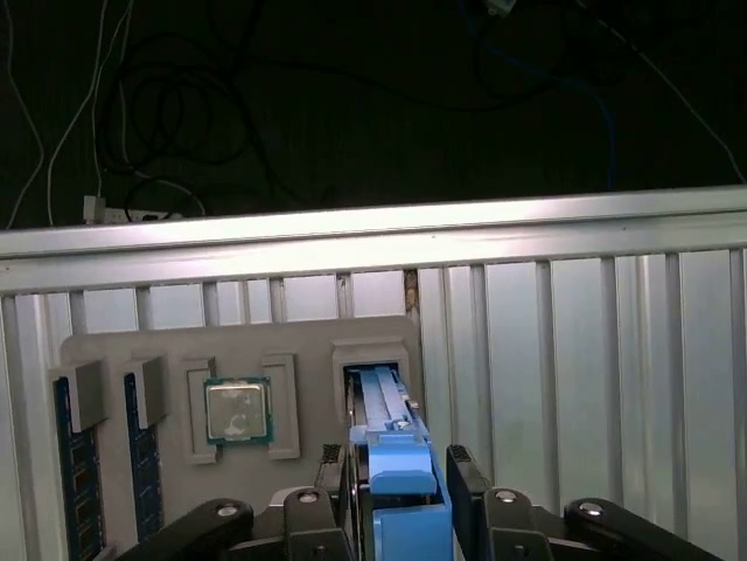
* **estimated width of the processor chip at x=238, y=410:** 3.6 cm.
* **the grey holder plate at x=176, y=346 distance to camera:** 26.5 cm.
* **the processor chip at x=238, y=410 to the grey holder plate at x=176, y=346 dist:** 5.3 cm.
